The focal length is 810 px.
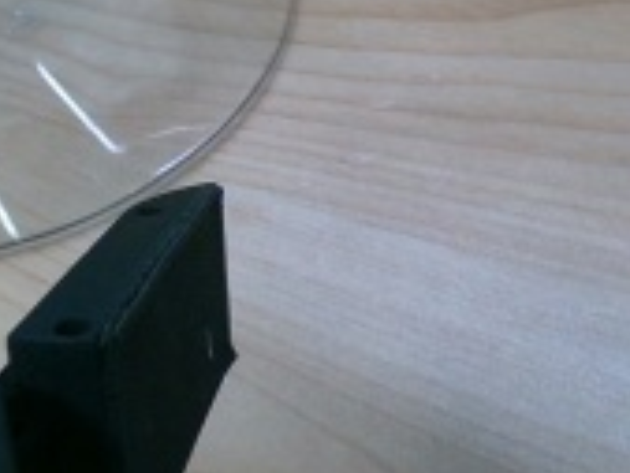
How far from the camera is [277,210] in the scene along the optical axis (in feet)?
0.567

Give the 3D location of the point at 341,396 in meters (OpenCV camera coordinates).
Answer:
(0.005, 0.029, 0.150)

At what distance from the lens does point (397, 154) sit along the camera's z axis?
0.574 feet

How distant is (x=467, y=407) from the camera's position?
0.144 m

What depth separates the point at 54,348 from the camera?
0.070 meters

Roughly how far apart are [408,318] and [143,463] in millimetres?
86

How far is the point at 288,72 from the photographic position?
7.57 inches

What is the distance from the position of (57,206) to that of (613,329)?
0.390 feet

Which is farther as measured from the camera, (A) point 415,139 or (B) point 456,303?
(A) point 415,139

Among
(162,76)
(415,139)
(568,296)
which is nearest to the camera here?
(568,296)

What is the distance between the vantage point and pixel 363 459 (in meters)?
0.143

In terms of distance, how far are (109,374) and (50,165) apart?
0.128 meters

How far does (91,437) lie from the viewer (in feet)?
0.236

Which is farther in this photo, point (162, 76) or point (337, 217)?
point (162, 76)

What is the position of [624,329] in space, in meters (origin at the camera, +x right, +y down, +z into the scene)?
(0.058, 0.017, 0.147)

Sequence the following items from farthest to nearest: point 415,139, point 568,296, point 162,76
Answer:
point 162,76
point 415,139
point 568,296

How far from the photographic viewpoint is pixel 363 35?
0.195m

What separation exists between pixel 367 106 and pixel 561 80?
0.147ft

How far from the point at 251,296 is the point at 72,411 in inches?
3.62

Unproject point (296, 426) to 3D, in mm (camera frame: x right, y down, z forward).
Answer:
(-3, 34, 148)

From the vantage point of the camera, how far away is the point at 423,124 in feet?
0.585
